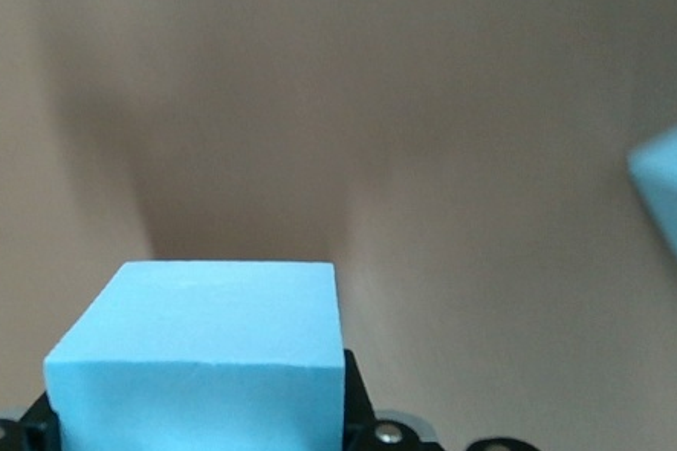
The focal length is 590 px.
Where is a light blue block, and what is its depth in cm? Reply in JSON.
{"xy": [196, 379], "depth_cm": 11.5}
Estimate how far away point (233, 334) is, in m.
0.125
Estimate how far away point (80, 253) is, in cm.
21.3
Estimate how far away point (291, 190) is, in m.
0.198
